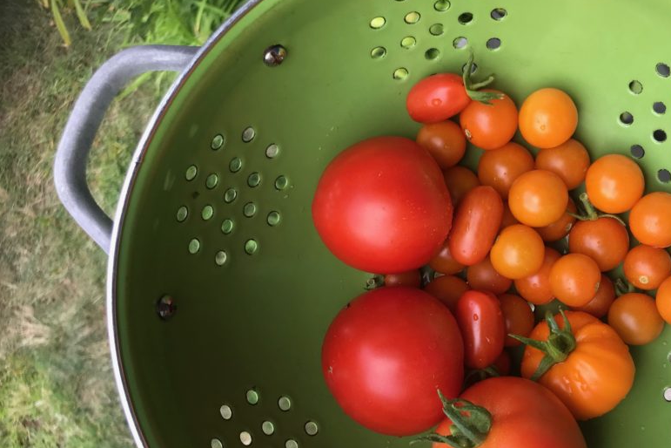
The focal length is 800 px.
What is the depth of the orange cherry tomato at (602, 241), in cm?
33.0
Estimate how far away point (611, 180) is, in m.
0.316
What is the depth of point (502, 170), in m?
0.336
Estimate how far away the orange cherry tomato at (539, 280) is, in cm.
33.5
